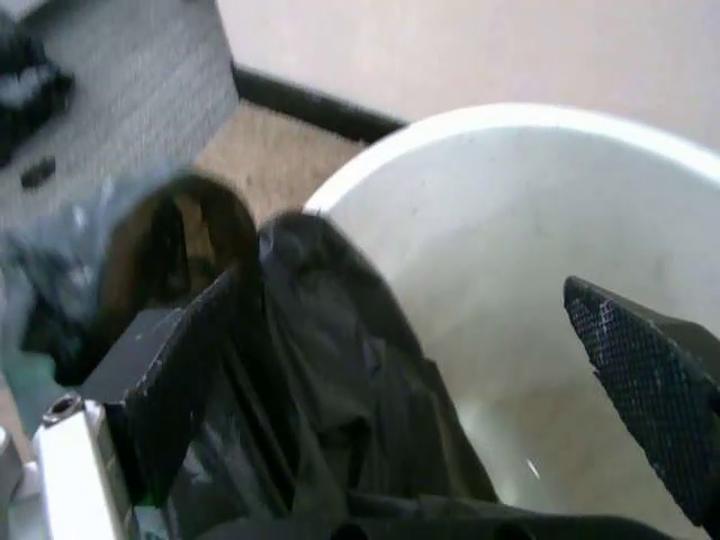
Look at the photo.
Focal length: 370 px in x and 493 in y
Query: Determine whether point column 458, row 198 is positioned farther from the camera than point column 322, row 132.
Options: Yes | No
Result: No
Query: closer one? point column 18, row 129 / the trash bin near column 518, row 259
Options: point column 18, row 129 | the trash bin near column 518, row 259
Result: the trash bin near column 518, row 259
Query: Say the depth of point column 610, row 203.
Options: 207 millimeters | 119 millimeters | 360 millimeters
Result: 207 millimeters
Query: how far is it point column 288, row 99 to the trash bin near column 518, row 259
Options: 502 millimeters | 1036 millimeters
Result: 502 millimeters
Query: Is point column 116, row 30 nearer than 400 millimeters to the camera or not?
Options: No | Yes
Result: No
